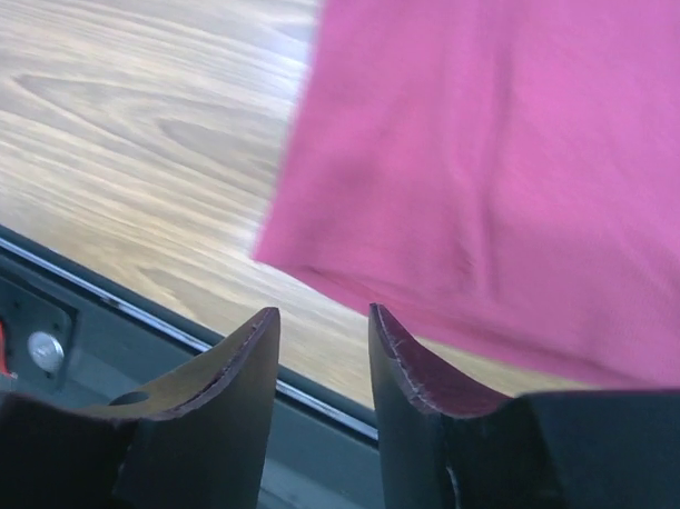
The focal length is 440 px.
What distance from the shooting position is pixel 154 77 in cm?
26.1

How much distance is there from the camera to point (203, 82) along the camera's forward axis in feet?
0.825

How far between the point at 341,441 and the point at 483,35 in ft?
0.746

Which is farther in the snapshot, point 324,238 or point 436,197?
point 324,238

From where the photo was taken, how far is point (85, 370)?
1.035 feet

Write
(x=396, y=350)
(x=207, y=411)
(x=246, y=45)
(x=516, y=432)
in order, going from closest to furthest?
(x=516, y=432) < (x=207, y=411) < (x=396, y=350) < (x=246, y=45)

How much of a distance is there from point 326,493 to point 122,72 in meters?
0.286

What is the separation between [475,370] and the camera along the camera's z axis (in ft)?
0.737

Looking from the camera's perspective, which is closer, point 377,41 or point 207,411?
point 207,411

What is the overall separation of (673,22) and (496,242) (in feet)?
0.368

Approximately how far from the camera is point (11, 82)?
29.8 cm

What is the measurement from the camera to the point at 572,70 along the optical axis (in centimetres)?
19.2

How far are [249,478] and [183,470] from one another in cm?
4.6

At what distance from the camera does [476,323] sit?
0.725 feet

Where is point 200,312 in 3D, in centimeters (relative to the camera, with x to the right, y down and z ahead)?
(-8.7, 3.7, 27.5)

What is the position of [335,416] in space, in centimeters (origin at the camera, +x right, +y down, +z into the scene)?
(-0.3, 9.5, 25.7)

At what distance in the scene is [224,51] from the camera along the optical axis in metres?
0.244

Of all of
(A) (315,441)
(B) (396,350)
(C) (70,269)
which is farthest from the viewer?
(C) (70,269)

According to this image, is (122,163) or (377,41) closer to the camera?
(377,41)

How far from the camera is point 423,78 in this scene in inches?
8.38

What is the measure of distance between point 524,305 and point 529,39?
0.122 meters

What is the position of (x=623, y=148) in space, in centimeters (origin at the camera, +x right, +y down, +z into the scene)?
(12.3, -4.6, 19.0)

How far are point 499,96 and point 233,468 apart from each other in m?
0.190
